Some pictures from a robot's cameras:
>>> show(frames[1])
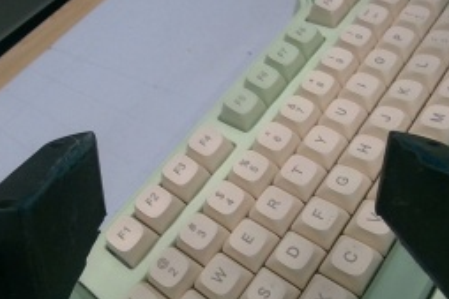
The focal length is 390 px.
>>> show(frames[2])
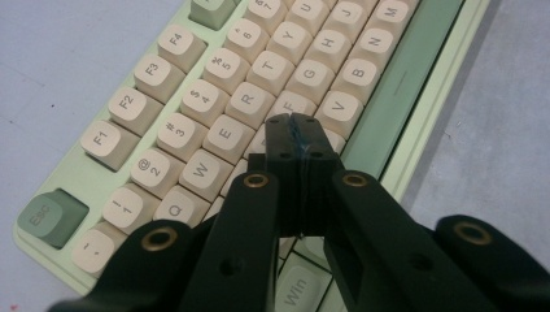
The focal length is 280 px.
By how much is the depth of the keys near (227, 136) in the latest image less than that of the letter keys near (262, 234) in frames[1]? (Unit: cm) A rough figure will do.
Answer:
4 cm
